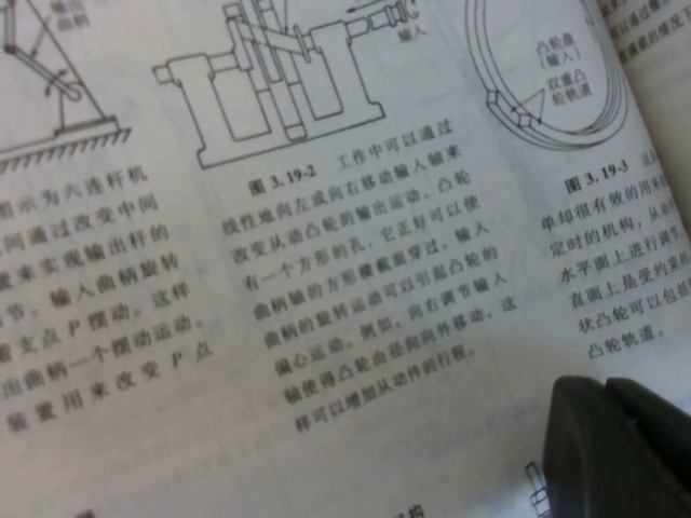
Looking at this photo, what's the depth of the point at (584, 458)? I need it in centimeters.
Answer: 8.8 centimeters.
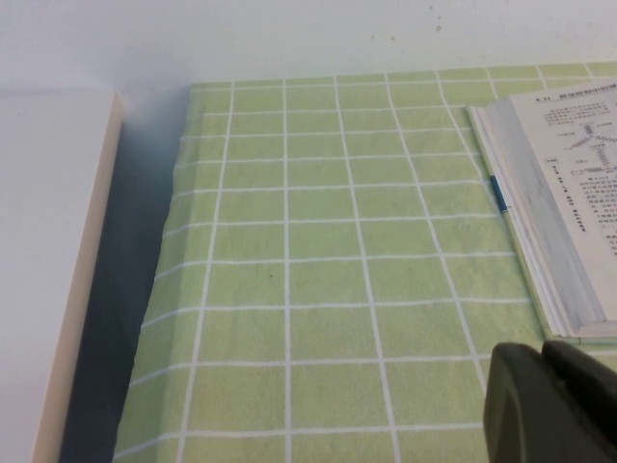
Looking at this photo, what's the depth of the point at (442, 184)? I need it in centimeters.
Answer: 44.1 centimeters.
